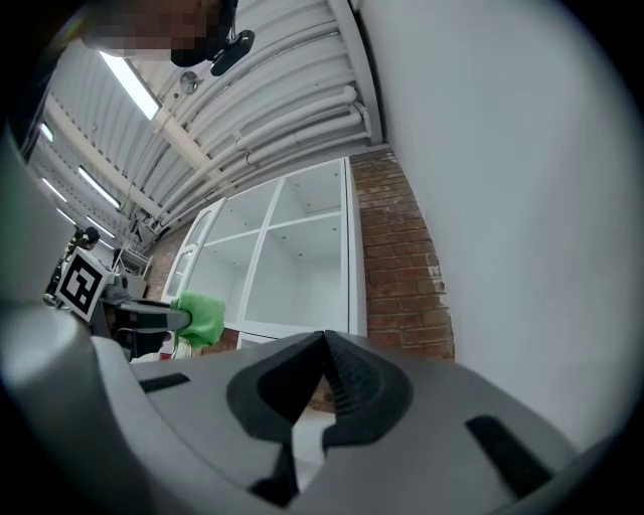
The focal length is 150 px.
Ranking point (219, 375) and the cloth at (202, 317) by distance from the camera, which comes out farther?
The farther one is the cloth at (202, 317).

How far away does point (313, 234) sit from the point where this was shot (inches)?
I'd estimate 20 inches.

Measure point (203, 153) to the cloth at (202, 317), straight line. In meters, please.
It's about 2.27 meters.

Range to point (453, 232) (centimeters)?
40 centimeters from the camera.

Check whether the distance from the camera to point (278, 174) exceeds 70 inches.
No

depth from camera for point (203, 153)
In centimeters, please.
139 centimeters, roughly.

